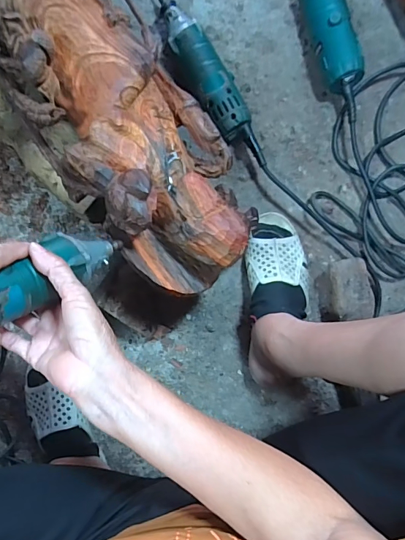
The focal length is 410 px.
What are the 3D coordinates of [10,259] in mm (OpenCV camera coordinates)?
(-150, -6, 318)

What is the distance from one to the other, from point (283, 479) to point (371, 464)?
63 millimetres

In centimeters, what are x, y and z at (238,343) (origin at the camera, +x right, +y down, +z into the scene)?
(5.3, 11.3, 60.0)

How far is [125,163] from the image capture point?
1.440 feet

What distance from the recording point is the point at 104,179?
1.331ft

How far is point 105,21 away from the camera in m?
0.455

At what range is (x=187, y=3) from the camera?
655 millimetres

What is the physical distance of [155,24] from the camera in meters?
0.651

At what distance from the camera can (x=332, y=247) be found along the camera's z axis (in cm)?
61.9

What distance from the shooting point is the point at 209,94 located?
0.587 meters

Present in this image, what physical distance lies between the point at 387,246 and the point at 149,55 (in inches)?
15.93

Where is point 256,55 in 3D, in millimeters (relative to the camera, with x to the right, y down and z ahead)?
(75, -297, 647)

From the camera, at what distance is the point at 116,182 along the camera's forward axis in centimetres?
40.2

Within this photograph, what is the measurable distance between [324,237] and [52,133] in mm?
400

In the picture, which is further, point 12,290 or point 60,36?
point 60,36

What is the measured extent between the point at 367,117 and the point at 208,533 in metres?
0.589

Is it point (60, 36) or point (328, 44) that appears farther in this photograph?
point (328, 44)

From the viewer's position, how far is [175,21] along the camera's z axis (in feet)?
1.990

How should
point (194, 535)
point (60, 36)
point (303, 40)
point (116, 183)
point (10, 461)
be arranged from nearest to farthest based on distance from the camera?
1. point (194, 535)
2. point (116, 183)
3. point (60, 36)
4. point (10, 461)
5. point (303, 40)

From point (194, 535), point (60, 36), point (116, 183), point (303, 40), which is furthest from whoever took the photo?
point (303, 40)

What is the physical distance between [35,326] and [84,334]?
0.273 ft

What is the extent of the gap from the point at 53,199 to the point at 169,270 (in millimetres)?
256

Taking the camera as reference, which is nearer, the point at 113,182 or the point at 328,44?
the point at 113,182
